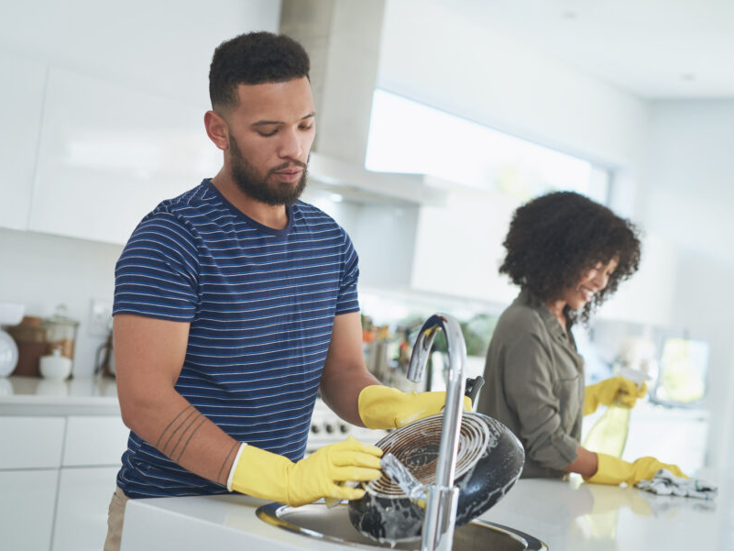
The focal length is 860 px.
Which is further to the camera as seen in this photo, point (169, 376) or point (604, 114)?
point (604, 114)

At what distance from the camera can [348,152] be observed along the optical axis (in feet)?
11.9

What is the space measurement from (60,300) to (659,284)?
404 centimetres

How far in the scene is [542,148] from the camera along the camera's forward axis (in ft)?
18.4

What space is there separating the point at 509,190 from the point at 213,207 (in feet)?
13.8

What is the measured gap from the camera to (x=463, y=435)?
1.16 meters

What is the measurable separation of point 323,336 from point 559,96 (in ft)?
14.2

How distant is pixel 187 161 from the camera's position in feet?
10.2

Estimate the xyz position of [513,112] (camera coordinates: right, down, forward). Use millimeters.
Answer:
(859, -956, 5070)

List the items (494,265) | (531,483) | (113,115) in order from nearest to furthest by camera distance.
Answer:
1. (531,483)
2. (113,115)
3. (494,265)

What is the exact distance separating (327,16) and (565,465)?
226 centimetres

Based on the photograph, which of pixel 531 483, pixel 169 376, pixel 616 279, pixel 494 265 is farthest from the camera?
pixel 494 265

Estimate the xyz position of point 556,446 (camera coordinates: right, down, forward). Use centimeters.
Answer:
(41, 37, 189)

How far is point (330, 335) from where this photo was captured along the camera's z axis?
4.87ft

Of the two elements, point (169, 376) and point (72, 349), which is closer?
point (169, 376)

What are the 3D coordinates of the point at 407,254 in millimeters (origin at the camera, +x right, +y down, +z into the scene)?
(184, -96, 3940)

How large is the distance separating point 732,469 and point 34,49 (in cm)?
261

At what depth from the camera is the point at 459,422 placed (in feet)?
3.10

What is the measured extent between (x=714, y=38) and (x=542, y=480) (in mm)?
3592

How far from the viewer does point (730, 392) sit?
580 centimetres

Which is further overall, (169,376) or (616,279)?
(616,279)

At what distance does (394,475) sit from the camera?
103 cm

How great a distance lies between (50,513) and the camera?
98.6 inches
